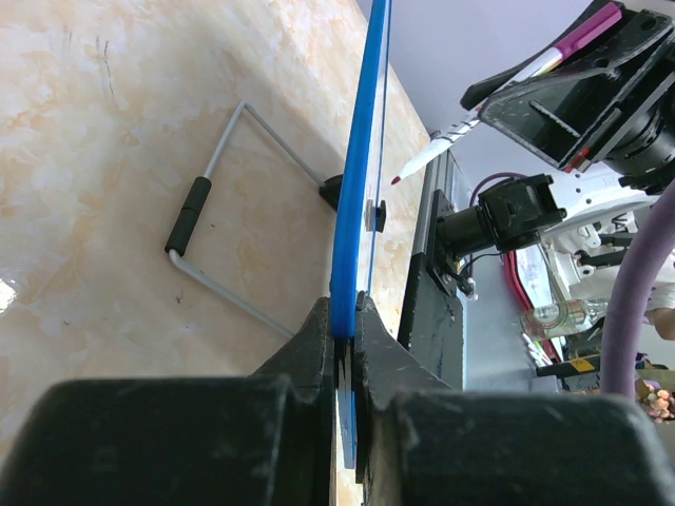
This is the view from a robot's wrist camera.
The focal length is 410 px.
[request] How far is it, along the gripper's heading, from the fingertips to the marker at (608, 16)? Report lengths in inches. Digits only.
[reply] 7.3
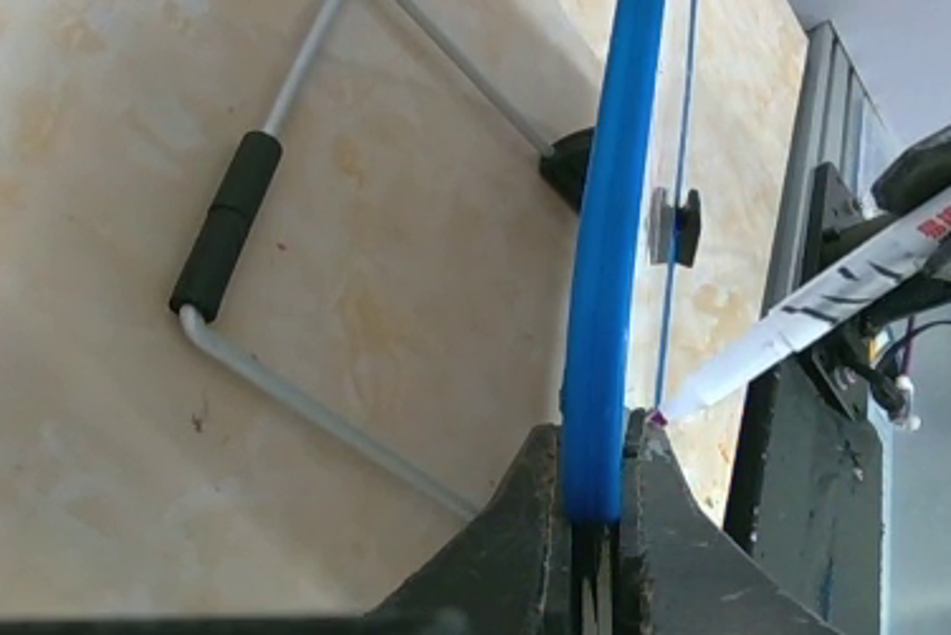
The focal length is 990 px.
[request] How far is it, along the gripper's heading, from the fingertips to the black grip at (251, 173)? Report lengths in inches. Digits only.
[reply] 4.0
